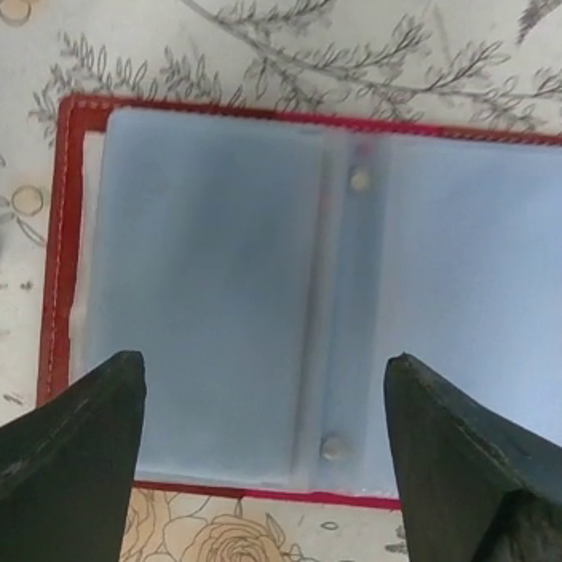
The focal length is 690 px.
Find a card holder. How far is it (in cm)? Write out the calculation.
Position in the image: (304, 249)
Endpoints: (331, 493), (361, 131)
Span in pixels = √((361 - 331)² + (493 - 131)²) = 363 px
True span ≈ 9.5 cm
Distance = focal length · true span / span in pixels = 690 · 9.5 / 363 = 18.1 cm
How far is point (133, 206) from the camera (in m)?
0.178
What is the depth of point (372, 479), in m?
0.184
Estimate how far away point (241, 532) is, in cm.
19.1
